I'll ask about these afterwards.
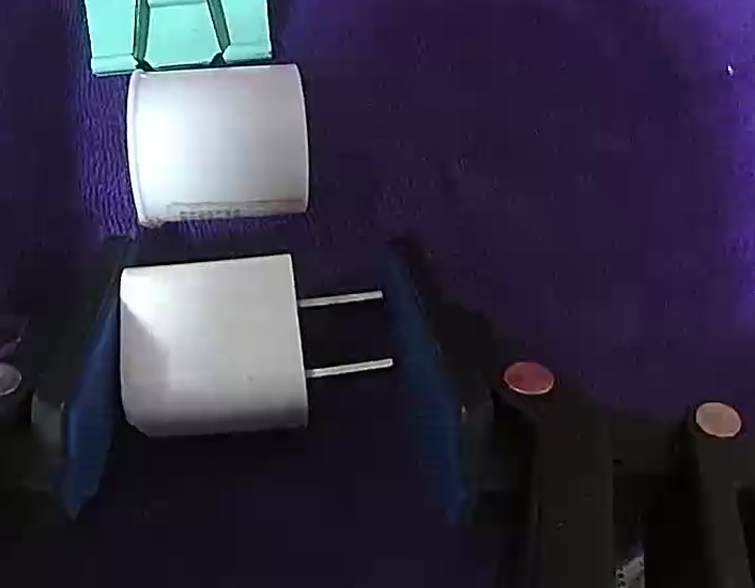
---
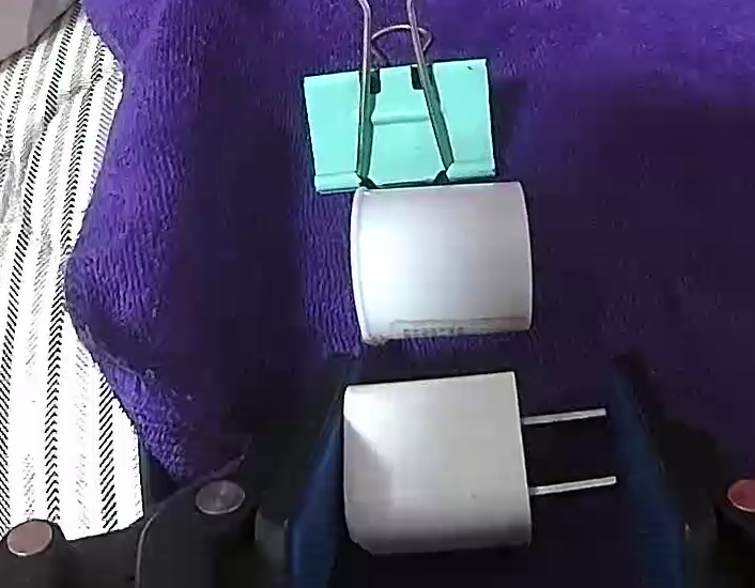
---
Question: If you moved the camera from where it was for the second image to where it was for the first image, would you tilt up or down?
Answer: down

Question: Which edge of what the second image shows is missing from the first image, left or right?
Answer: left

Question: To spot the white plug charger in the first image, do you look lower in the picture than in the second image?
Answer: no

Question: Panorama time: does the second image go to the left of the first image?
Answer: yes

